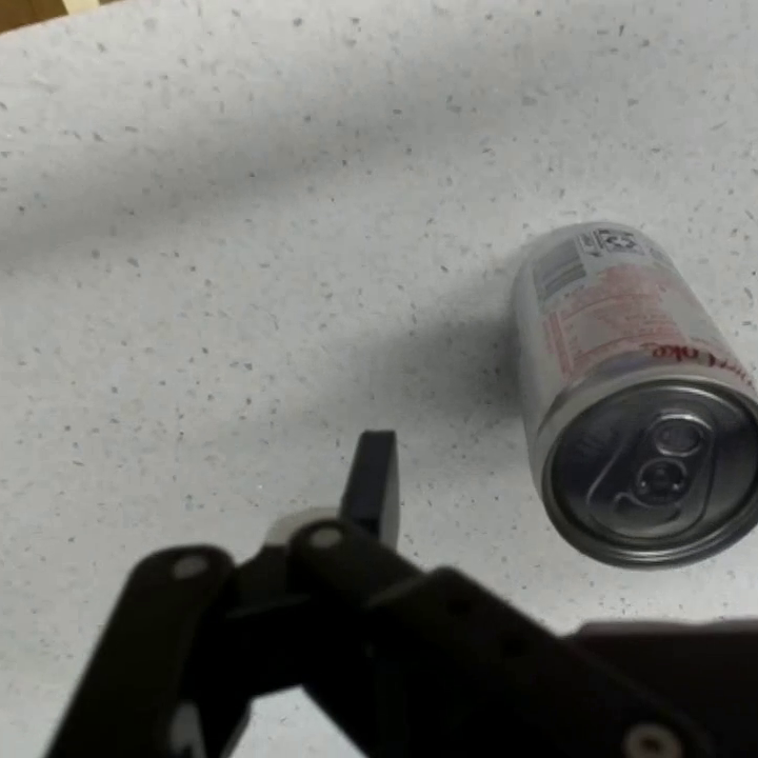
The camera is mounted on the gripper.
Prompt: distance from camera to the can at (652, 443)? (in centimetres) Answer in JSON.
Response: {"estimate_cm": 17.1}

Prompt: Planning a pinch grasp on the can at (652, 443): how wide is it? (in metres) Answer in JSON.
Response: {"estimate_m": 0.051}

